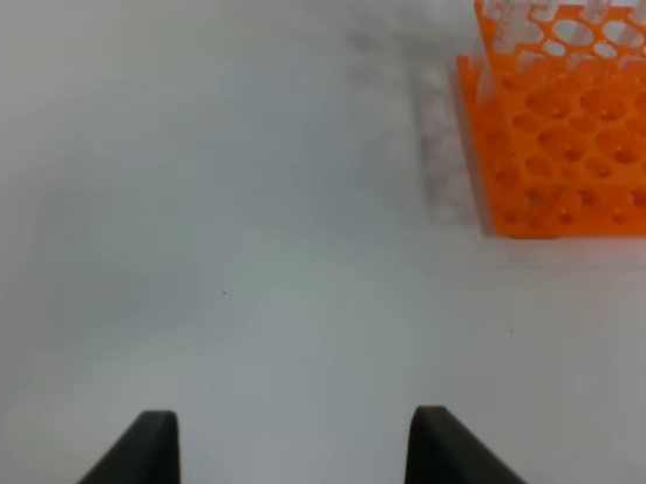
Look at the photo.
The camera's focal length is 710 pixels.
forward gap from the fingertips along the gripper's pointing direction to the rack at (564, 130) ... 34.7 cm
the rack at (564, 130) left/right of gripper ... Right
